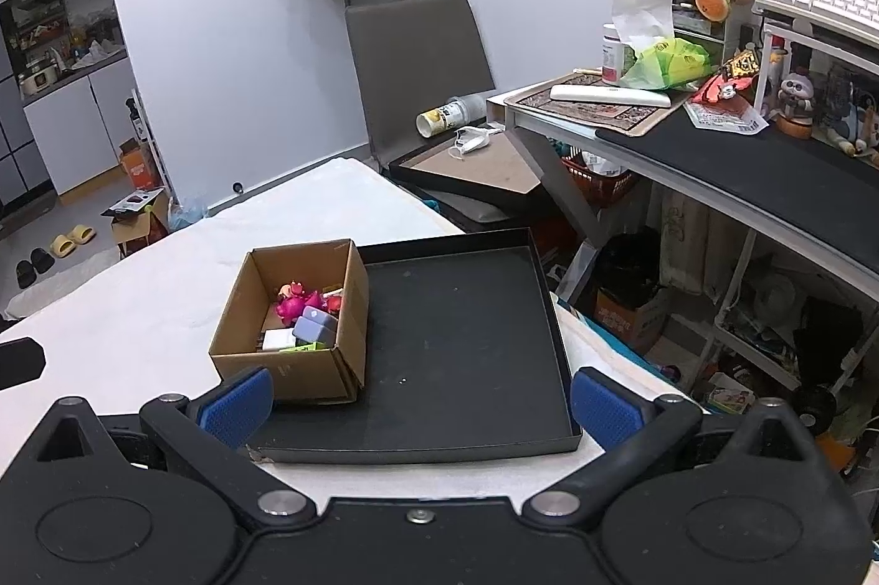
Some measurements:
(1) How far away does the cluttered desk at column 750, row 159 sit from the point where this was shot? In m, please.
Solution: 0.407 metres
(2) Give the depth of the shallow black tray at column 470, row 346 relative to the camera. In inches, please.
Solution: 21.6 inches
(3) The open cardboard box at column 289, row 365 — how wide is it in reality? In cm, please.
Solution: 17.6 centimetres
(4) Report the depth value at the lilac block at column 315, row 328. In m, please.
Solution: 0.542 metres
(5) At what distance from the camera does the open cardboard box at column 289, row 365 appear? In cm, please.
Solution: 46.0 centimetres
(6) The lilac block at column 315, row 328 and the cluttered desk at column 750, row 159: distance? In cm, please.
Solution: 54.2 centimetres
